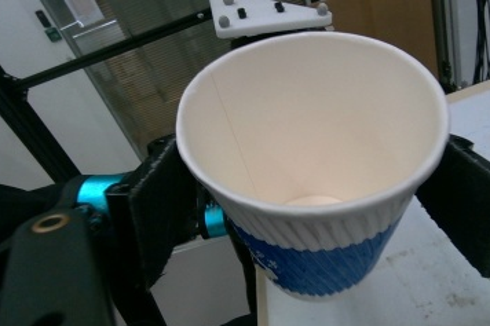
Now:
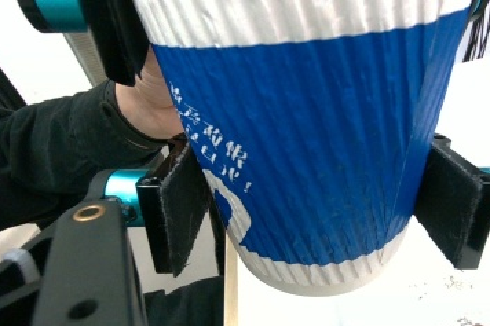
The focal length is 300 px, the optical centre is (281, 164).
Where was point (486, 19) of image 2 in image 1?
[489, 37]
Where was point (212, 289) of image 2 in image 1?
[249, 325]
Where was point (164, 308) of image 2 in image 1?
out of view
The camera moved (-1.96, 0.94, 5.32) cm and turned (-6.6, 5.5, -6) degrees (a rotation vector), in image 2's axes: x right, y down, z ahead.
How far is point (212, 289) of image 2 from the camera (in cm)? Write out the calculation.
Match in image 1: (249, 325)
Lens distortion: small
Corrected for the turn = (249, 325) rotated by (6.6, -5.5, 6) degrees = (208, 280)
Shift in y = 280 − 289 = -9 px, too small to triangulate
Estimated depth ≈ 37.7 cm
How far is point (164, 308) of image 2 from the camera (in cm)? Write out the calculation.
Match in image 1: out of view, so can't triangulate
Estimated depth ≈ 36.4 cm
